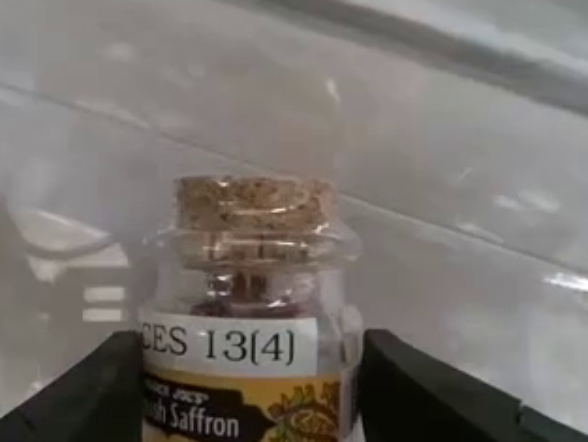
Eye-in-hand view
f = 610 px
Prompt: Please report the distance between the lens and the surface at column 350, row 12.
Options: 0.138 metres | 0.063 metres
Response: 0.138 metres

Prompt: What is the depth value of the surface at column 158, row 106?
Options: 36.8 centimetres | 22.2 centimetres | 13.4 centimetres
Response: 13.4 centimetres

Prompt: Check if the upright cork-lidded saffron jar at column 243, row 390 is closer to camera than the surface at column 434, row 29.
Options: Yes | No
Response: Yes

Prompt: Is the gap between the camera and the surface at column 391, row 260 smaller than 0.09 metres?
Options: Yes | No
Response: No

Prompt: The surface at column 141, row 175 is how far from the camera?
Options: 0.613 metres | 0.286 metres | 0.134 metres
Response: 0.134 metres

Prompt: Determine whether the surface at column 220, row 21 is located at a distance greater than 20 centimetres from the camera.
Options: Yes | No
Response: No

